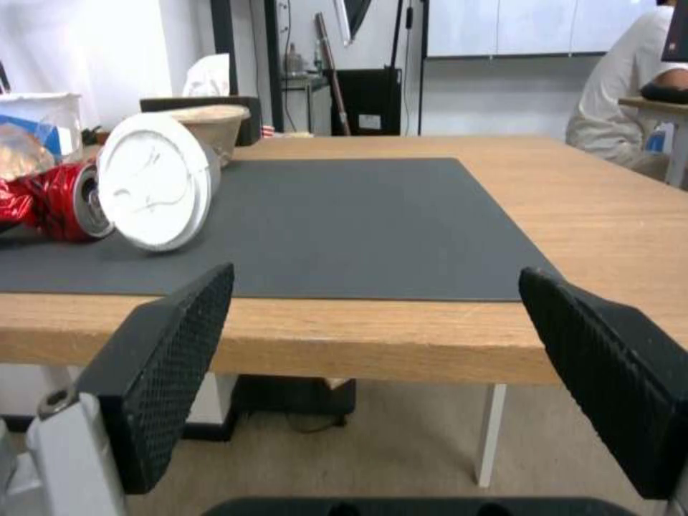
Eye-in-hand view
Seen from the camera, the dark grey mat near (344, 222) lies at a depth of 339 millimetres.
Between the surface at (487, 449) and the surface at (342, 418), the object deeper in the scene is the surface at (342, 418).
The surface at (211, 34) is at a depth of 933 millimetres.
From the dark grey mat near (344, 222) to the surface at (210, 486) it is 906 millimetres.
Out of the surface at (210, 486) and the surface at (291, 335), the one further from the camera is the surface at (210, 486).
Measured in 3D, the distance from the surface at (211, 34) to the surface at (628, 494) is 1465 millimetres.
